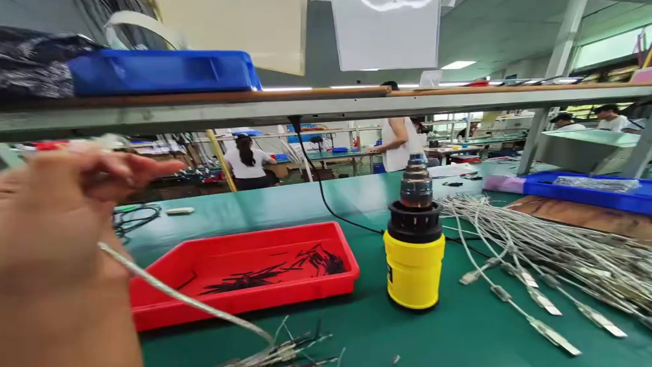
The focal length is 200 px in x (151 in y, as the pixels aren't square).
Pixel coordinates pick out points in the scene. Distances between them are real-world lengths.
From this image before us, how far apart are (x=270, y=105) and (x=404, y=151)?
1357mm

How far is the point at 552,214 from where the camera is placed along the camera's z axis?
1.763 feet

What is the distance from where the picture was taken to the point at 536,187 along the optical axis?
69.0 cm

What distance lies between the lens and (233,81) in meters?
0.373

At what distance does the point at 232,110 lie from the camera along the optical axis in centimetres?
39.6

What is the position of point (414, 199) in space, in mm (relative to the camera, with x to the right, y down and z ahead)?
(108, 26, 235)

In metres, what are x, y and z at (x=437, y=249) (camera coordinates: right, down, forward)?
(0.140, 0.110, 0.233)

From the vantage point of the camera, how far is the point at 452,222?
523 millimetres

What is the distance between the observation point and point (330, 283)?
11.63 inches

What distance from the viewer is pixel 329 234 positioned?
51.2 centimetres

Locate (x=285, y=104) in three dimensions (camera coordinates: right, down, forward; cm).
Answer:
(-7.2, -19.1, 40.4)

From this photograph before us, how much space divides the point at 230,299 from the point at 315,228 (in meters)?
0.267

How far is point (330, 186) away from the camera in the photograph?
244.5 centimetres

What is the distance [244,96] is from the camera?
389mm
